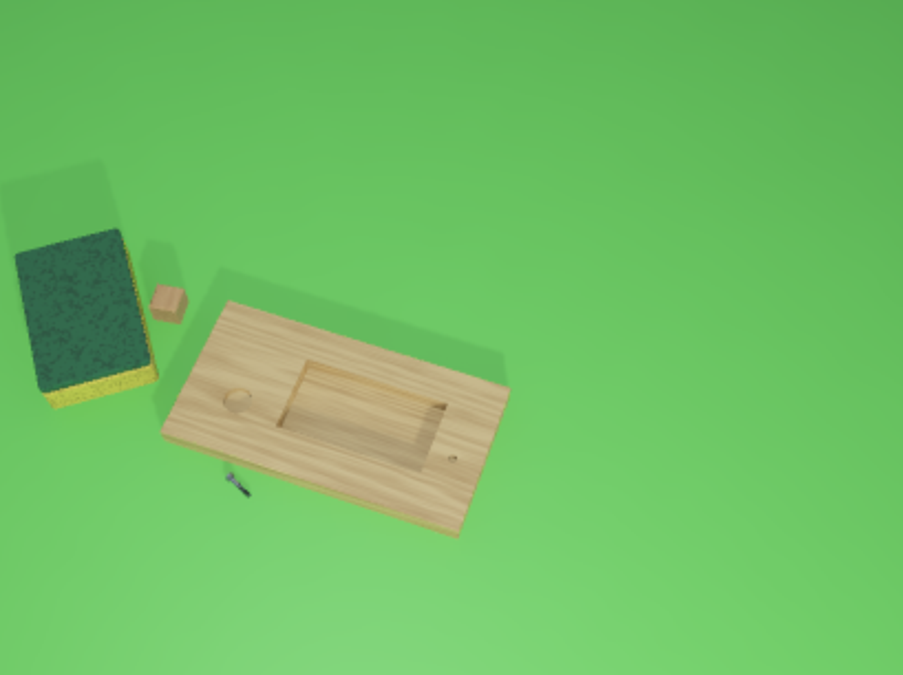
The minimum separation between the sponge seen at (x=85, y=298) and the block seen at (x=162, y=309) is 0.5 cm.
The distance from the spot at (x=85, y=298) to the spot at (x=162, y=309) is 4.6 cm.
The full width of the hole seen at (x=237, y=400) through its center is 1.7 cm.
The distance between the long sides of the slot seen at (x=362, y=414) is 4.8 cm.
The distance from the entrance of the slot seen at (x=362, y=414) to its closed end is 1.1 cm.
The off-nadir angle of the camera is 31 degrees.
